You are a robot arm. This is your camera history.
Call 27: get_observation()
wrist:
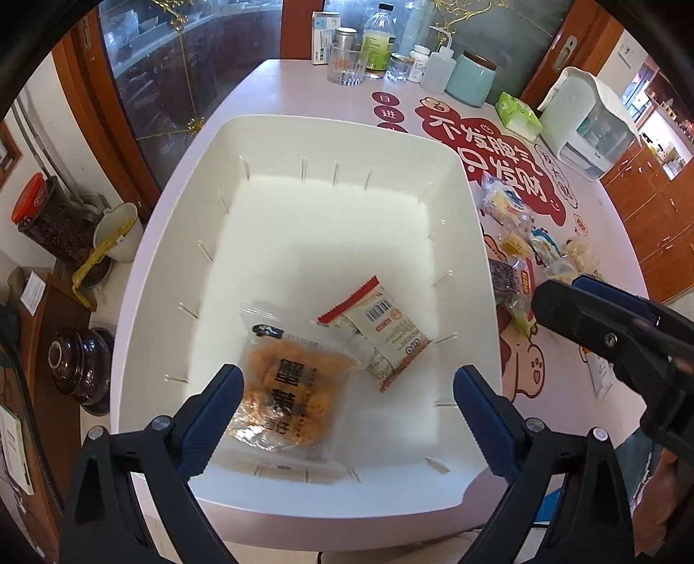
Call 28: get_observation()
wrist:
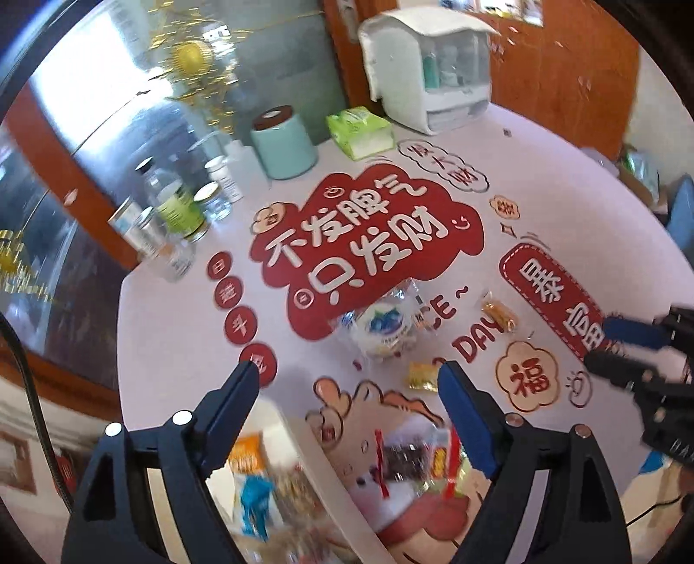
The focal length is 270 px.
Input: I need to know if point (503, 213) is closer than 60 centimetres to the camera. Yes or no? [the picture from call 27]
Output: yes
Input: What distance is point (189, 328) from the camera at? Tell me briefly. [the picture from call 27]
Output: Looks like 20.0 centimetres.
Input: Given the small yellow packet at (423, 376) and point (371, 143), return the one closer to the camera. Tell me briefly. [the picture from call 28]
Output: The small yellow packet at (423, 376) is closer to the camera.
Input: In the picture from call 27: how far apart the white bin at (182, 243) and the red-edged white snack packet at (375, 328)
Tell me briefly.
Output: That's roughly 17.2 centimetres.
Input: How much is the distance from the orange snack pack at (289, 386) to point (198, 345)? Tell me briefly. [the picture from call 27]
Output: ~10.1 centimetres
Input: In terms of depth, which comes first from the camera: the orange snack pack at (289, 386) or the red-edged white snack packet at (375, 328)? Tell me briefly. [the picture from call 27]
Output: The orange snack pack is closest.
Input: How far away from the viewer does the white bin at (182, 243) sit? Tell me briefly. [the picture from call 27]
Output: It's 17.7 centimetres away.
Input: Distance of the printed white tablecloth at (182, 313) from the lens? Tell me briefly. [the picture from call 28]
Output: Roughly 38.2 centimetres from the viewpoint.
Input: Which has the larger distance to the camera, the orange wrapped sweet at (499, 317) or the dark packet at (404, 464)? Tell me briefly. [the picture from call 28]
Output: It would be the orange wrapped sweet.
